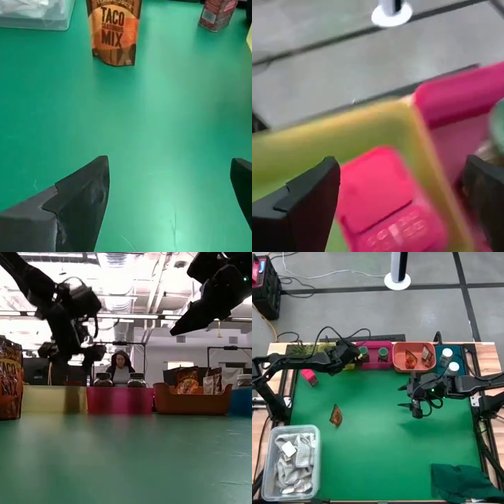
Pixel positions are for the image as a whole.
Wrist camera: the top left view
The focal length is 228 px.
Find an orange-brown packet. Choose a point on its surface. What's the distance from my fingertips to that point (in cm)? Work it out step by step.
Where the fingertips would meet: at (173, 166), depth ≈ 10.9 cm
Orange-brown packet: at (114, 28), depth ≈ 32.7 cm
Forward = object depth - fingertip depth = 32.7 - 10.9 = 21.8 cm
Right of the fingertips ≈ -6.4 cm
Down from the fingertips ≈ -16.0 cm
Distance = √(forward² + right² + down²) = √(21.8² + (-6.4)² + (-16.0)²) = 27.8 cm
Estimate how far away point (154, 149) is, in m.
0.295
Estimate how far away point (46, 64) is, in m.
0.358
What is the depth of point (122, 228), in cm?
23.7
